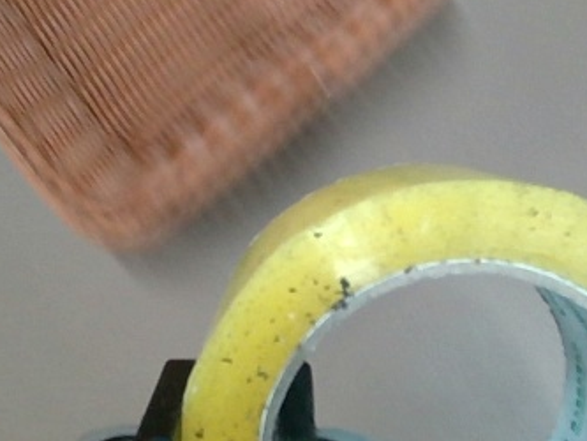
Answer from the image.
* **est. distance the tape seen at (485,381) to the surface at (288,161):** 17.2 cm.
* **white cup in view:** 0.
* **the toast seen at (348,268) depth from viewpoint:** Can't see any toast.
